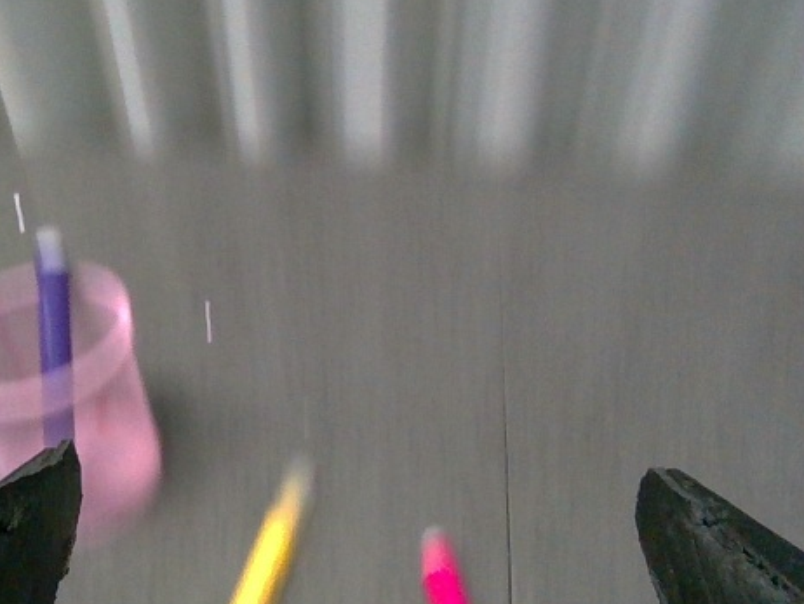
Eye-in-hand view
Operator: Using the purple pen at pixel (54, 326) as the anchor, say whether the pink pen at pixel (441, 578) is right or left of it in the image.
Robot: right
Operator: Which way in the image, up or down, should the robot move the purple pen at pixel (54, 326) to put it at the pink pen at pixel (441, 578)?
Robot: down
